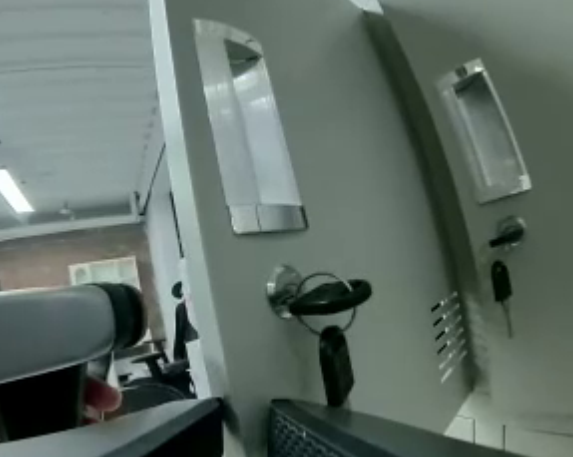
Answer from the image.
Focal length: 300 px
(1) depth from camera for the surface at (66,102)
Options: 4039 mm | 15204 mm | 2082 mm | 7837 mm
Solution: 2082 mm
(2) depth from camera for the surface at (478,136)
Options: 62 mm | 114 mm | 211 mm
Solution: 211 mm
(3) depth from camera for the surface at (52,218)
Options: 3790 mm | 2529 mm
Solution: 3790 mm
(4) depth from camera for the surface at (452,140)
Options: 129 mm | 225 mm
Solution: 225 mm
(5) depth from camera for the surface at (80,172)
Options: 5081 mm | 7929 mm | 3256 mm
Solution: 3256 mm
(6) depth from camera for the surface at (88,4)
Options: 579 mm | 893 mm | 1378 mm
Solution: 1378 mm
